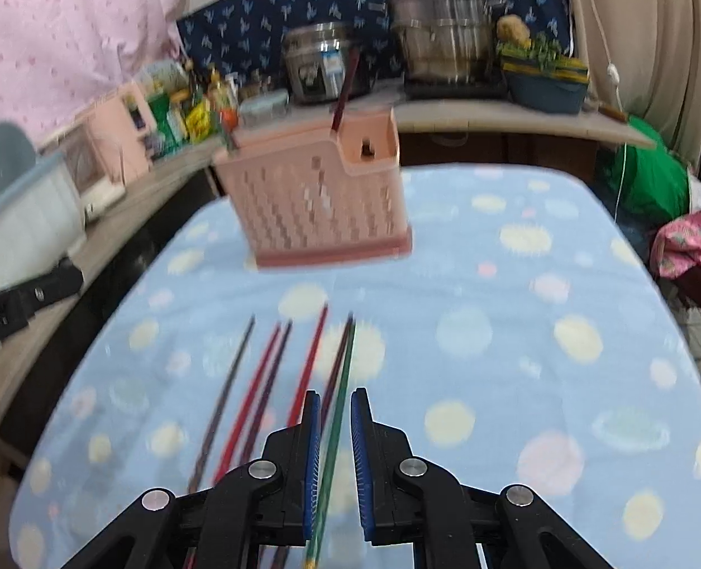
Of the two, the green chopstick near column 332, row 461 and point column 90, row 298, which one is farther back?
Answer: Point column 90, row 298
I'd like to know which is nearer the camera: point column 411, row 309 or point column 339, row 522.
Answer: Point column 339, row 522
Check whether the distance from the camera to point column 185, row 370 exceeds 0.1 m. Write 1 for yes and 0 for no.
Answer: 1
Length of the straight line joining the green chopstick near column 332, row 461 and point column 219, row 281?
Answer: 0.281 m
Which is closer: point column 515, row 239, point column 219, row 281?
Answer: Point column 515, row 239
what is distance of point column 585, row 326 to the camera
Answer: 0.254 m
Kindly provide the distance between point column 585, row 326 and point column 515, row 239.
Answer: 0.139 m
